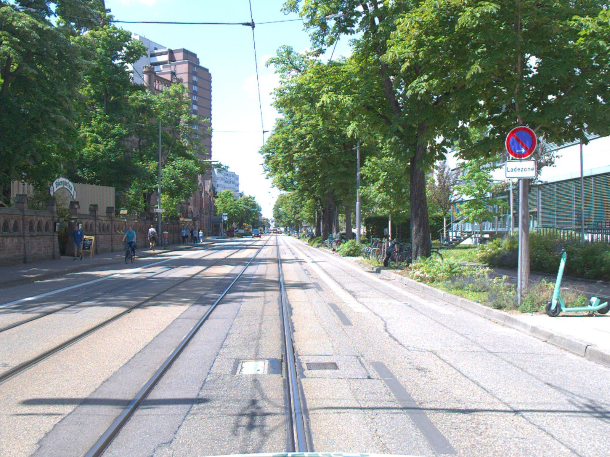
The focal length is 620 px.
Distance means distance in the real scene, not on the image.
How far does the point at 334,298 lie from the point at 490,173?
107 ft

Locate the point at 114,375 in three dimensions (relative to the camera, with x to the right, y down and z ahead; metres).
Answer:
(-2.02, 1.49, 6.48)

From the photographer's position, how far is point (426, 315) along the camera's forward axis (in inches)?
465

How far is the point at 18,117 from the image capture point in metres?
28.1

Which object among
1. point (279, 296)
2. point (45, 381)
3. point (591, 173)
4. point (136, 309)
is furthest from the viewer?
point (591, 173)

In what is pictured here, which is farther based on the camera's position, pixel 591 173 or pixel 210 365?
pixel 591 173

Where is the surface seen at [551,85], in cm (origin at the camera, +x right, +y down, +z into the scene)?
(512, -283, 1290)

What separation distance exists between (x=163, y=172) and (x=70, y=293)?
156ft

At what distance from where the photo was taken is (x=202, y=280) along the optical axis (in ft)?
64.5

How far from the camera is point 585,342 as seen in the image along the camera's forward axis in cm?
856

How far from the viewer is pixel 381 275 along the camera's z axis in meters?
23.0

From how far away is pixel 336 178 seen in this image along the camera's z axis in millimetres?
40910

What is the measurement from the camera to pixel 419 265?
18760 mm

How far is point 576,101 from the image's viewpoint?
11.9 metres

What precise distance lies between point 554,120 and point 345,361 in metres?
8.54

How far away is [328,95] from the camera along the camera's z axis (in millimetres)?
22008

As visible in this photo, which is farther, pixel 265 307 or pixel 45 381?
pixel 265 307

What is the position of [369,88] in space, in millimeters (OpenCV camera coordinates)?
(2328, -4810, 22267)

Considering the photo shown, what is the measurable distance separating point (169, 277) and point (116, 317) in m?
9.70

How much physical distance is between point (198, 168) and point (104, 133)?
13641 mm

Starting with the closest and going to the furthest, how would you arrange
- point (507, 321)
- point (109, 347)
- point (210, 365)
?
point (210, 365) → point (109, 347) → point (507, 321)

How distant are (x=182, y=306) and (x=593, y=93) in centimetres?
913
